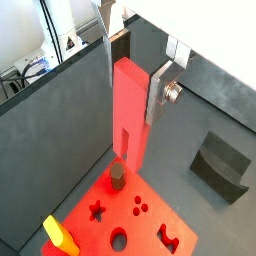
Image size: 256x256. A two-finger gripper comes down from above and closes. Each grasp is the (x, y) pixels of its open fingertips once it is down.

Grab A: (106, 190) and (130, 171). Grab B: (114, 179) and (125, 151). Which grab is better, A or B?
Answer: A

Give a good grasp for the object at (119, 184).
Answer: [[106, 180], [128, 176]]

